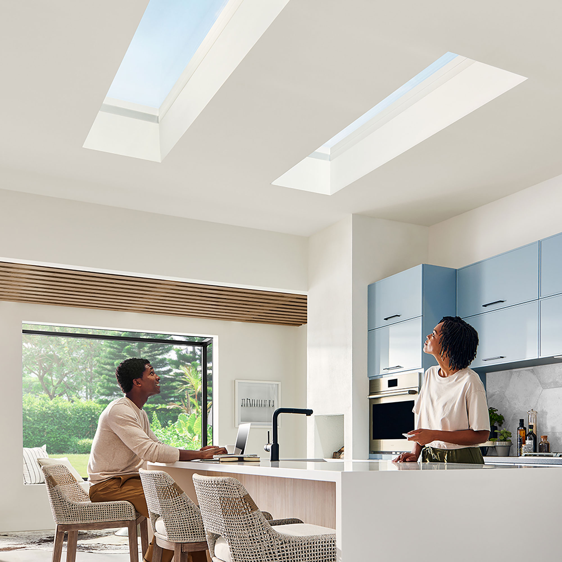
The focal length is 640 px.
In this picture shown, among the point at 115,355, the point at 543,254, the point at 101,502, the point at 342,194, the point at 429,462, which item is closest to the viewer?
the point at 429,462

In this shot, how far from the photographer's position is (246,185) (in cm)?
475

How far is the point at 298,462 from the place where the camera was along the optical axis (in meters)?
2.53

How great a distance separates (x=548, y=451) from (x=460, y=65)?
8.07 ft

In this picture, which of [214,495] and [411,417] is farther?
[411,417]

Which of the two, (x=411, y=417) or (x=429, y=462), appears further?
(x=411, y=417)

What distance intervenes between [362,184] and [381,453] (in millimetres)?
2060

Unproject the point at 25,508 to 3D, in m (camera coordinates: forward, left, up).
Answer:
(6.84, 2.72, -2.43)

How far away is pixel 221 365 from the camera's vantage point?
8.24 metres

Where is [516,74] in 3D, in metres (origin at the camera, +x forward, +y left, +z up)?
(3.24, -1.19, 1.05)

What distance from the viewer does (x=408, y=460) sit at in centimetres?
275

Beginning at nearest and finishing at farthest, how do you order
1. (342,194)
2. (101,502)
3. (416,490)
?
(416,490)
(101,502)
(342,194)

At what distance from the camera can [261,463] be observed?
2715 mm

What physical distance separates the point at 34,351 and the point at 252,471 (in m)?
12.4

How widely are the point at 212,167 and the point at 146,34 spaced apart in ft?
3.75

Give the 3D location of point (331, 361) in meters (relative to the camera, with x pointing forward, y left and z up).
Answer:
(5.46, -0.43, -0.68)

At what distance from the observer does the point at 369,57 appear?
310cm

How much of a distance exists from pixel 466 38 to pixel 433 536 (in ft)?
7.14

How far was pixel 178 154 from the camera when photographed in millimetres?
4207

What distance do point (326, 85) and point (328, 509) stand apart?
2096mm

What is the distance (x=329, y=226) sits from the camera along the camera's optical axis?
5.66 meters

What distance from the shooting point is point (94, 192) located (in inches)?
192

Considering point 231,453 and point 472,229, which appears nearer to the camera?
point 231,453
